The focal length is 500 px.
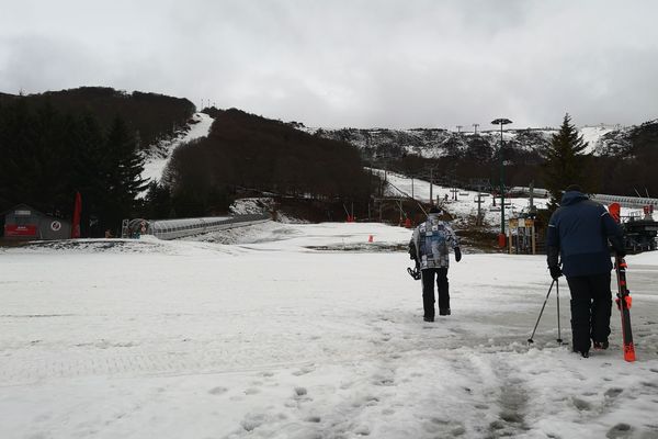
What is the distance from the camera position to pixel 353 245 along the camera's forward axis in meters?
38.3

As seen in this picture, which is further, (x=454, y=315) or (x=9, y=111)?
(x=9, y=111)

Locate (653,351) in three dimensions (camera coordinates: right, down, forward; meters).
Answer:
(3.78, 1.54, 5.82)

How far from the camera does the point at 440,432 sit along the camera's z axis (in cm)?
363

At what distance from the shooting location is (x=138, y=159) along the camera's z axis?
158 feet

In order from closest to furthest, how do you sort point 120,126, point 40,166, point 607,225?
point 607,225 → point 40,166 → point 120,126

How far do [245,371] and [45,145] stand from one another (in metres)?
40.3

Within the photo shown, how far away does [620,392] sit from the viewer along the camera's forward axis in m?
4.39

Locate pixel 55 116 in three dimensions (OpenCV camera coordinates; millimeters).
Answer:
(-24154, -9052, 44031)

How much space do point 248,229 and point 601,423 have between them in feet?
167

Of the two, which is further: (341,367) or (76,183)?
(76,183)

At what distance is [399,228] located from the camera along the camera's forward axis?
55375 millimetres

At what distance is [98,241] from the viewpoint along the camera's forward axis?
26.5 m

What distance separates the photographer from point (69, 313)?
27.6 ft

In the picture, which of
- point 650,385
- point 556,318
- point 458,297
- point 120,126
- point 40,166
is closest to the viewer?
point 650,385

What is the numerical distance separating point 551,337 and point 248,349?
3.95m

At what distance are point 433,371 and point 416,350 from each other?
0.90 meters

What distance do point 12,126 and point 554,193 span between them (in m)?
42.6

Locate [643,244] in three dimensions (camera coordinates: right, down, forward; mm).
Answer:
(24941, 1959, 39594)

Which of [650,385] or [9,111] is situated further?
[9,111]

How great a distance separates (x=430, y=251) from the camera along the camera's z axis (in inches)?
312

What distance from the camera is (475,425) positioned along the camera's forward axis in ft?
12.4

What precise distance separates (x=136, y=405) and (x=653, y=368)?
4.99 m
